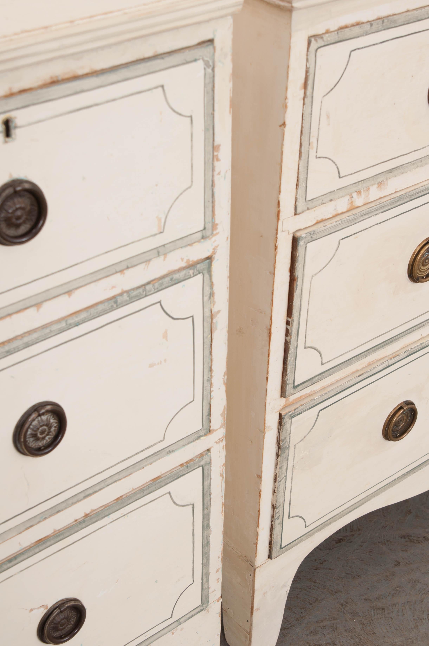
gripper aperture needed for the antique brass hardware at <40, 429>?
Around 5.3 centimeters.
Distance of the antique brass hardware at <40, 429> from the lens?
Around 94.2 centimeters.
